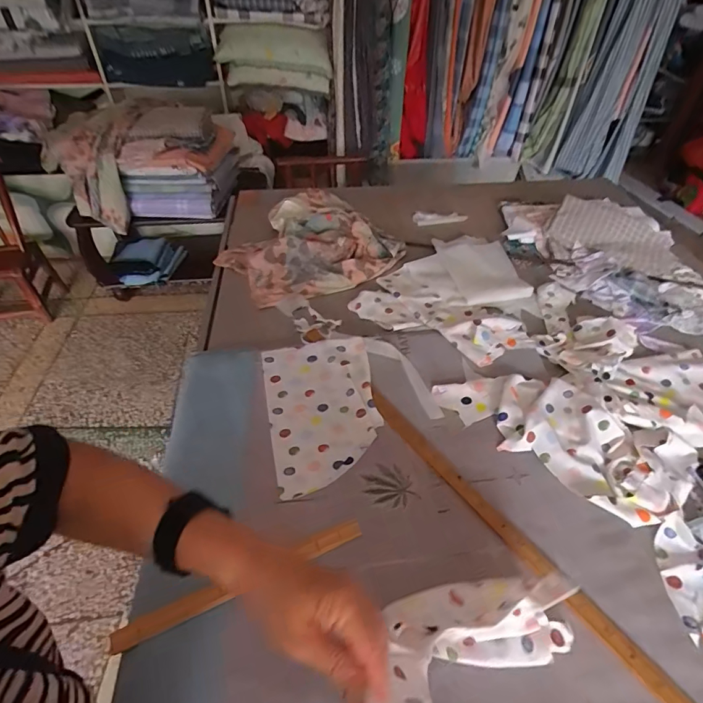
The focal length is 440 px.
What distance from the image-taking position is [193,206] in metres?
1.919

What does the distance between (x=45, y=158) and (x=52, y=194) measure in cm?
18.7

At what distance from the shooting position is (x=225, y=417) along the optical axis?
2.499 ft

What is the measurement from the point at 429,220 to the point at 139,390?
1435mm

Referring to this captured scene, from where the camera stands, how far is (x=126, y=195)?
6.247ft

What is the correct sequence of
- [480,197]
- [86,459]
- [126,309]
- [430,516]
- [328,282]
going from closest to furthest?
[86,459] → [430,516] → [328,282] → [480,197] → [126,309]

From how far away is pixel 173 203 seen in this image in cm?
191.1

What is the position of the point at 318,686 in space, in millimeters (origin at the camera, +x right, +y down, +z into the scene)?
(-37, 370, 486)

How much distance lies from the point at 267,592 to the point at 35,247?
8.688 feet

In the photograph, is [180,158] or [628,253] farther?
[180,158]

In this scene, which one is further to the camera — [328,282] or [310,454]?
[328,282]

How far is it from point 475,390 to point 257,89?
7.800ft

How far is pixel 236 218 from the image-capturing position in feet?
4.366

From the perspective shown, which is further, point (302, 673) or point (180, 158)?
point (180, 158)

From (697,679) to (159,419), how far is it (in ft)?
5.754

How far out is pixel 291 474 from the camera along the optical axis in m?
0.694

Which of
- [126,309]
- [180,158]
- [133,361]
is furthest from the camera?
[126,309]

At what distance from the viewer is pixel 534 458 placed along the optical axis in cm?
71.0

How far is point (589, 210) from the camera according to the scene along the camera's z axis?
1200 mm

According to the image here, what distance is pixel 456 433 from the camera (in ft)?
2.464

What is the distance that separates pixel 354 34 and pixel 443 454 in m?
2.414

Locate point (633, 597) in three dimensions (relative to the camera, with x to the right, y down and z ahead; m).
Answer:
(0.363, 0.316, 0.567)

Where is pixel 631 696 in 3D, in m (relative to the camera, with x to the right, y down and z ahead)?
(0.316, 0.391, 0.498)
